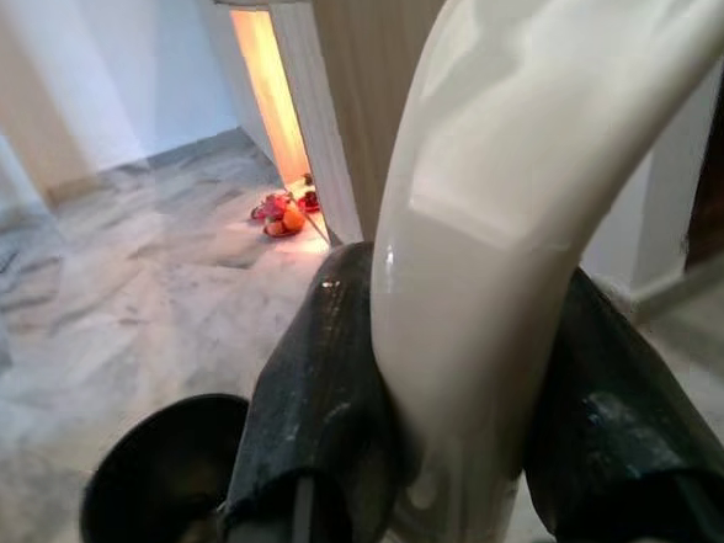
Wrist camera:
What is the true 3D distance from the spot at pixel column 283, row 22 to the spot at pixel column 323, row 148? Tell me briefly.
Answer:
I get 31.0cm.
What is the true 3D distance from the spot at pixel column 387, row 374 to the spot at pixel column 686, row 152? Tell me briefly.
Answer:
I get 105.5cm.
What is the true 3D distance from the spot at pixel column 297, row 37 to the spot at pixel column 318, row 46? Tell me briefly.
Answer:
I get 16.4cm.
